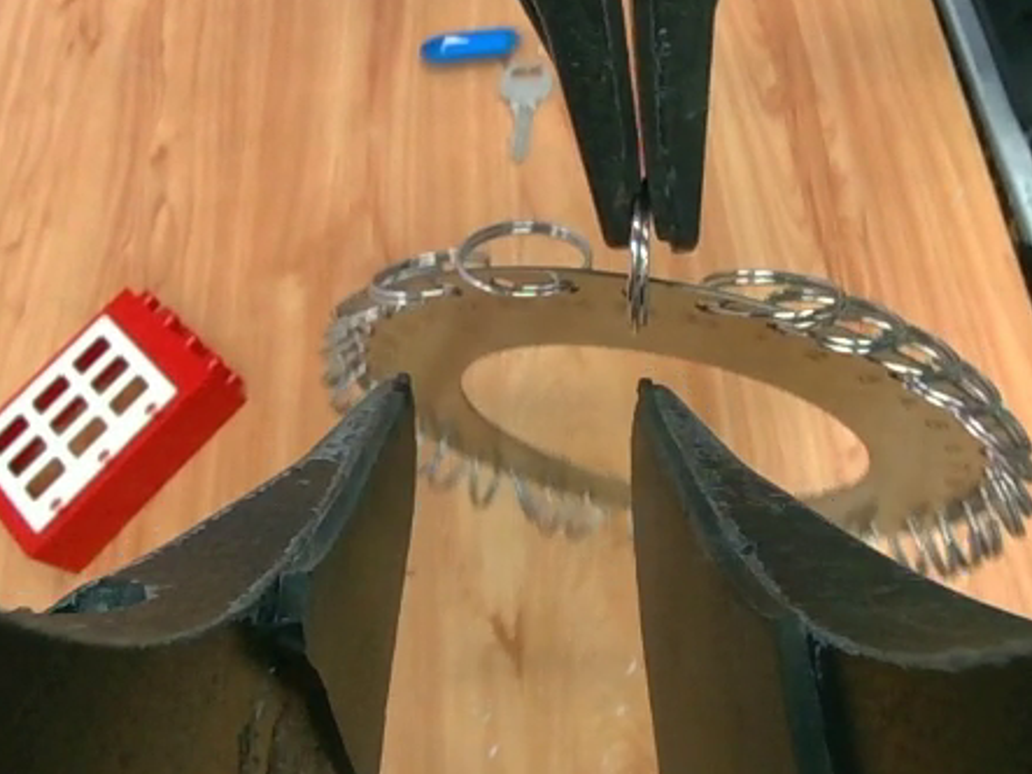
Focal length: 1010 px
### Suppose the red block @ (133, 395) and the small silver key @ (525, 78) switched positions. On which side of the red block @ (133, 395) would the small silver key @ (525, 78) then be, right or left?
Left.

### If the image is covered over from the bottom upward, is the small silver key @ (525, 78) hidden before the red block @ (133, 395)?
No.

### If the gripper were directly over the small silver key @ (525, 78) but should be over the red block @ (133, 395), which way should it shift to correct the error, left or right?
Left.

